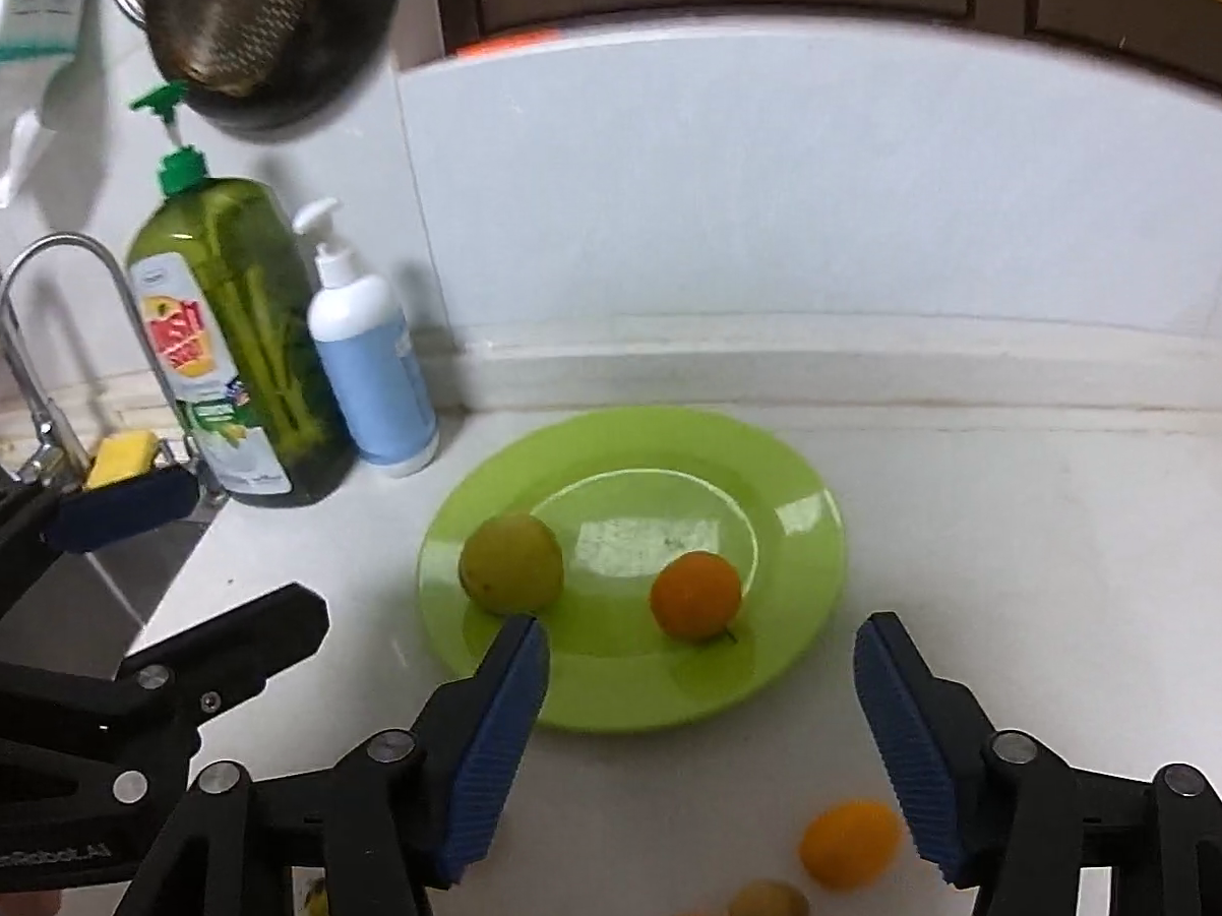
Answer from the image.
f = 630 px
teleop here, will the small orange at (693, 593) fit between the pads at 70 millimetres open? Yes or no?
yes
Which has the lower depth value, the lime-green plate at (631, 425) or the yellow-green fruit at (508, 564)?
the yellow-green fruit
